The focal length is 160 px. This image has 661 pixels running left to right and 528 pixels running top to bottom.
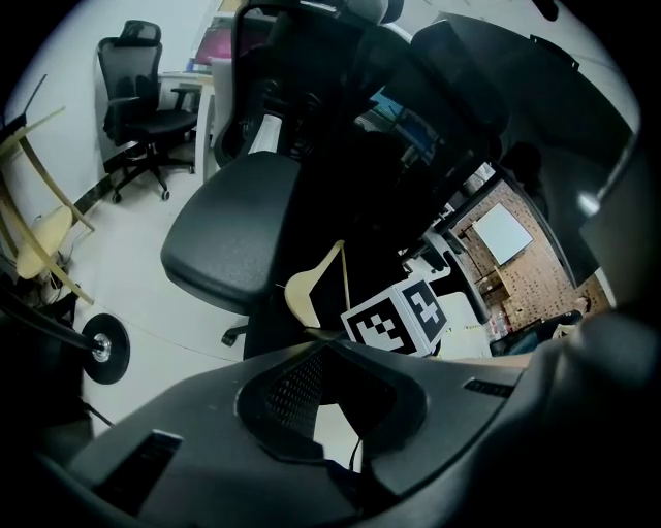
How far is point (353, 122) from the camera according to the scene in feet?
0.935

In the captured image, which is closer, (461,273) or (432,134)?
(432,134)

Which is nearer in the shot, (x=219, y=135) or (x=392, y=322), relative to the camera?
(x=392, y=322)

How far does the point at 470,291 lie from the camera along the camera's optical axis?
13.39 inches

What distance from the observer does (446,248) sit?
59.5 cm

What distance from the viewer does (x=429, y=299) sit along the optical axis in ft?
0.445

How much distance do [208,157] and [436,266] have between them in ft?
5.368

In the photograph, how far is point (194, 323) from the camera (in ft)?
1.676

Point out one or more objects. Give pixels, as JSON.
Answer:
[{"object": "hanger", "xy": [310, 284]}]

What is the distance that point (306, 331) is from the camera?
25.1cm

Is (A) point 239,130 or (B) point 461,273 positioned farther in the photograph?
(A) point 239,130

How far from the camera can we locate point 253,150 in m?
0.439

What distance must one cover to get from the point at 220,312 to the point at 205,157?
31.23 inches

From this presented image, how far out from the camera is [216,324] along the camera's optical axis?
55.4 centimetres

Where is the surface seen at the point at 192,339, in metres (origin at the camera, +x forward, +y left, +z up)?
(0.475, 0.547, -0.331)

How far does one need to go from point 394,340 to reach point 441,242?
2.241ft

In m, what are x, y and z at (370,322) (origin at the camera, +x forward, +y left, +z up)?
(0.132, -0.039, -0.057)

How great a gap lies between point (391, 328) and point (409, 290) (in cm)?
3.7
